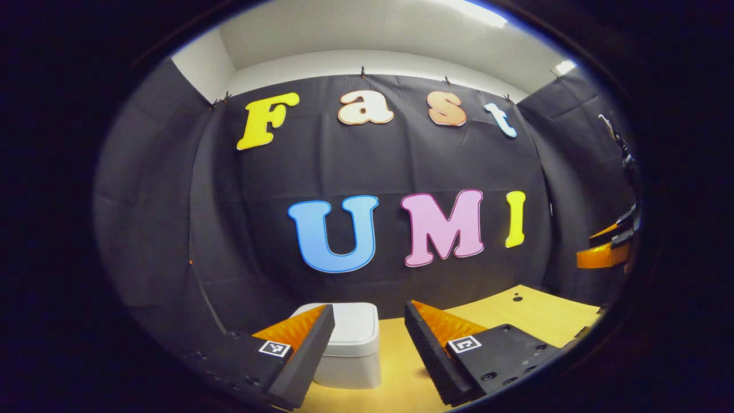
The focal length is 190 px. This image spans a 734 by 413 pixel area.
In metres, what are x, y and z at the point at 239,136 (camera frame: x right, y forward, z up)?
(-0.606, 0.647, 0.405)

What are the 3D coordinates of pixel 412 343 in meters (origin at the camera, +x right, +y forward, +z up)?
(0.170, 0.503, -0.566)

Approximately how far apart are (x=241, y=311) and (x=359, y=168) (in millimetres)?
869

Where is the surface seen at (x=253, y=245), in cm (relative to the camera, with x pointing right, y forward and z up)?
(-47.6, 65.5, -16.5)

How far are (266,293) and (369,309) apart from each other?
0.534 m

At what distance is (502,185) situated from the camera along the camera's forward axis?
65.9 cm

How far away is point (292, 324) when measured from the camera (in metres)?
0.092

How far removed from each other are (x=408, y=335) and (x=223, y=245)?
0.857 metres

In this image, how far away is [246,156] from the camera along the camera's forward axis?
2.122 ft

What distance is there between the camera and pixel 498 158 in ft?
2.148

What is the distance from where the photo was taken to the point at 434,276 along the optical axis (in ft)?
2.268

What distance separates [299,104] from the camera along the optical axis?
0.675m

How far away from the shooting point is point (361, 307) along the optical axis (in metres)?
0.424

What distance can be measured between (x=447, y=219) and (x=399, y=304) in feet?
1.512

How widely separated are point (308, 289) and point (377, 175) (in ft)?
1.995

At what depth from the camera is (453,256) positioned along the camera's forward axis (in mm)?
682

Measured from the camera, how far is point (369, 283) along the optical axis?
69.8 centimetres

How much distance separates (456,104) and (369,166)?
57.4cm
